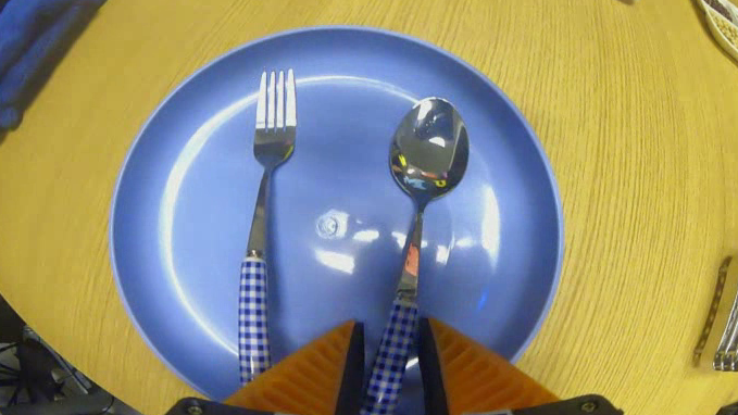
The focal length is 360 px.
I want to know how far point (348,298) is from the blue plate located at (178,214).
Approximately 94 mm.
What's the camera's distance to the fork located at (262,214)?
154 mm.
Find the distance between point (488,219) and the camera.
It's about 157 mm away.
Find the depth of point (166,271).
The camera is 150 mm from point (166,271).
